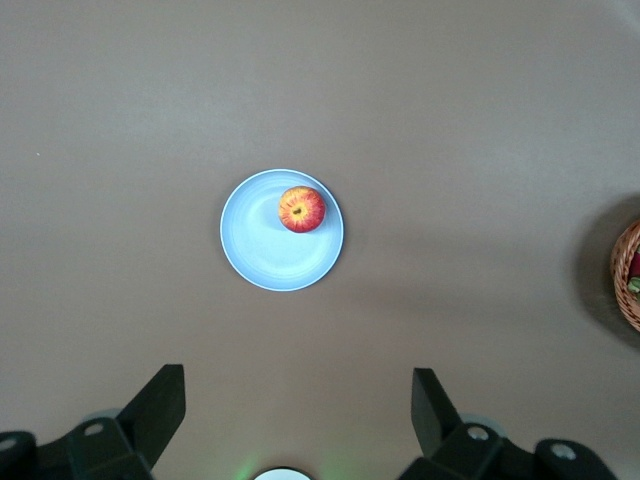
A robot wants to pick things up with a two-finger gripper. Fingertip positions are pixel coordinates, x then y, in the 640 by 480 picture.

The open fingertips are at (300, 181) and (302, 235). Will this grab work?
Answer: Yes

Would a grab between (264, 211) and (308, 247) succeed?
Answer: No

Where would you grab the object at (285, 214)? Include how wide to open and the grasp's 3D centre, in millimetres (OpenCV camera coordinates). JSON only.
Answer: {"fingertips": [[279, 190], [325, 225]], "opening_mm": 90, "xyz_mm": [-32, -56, 613]}

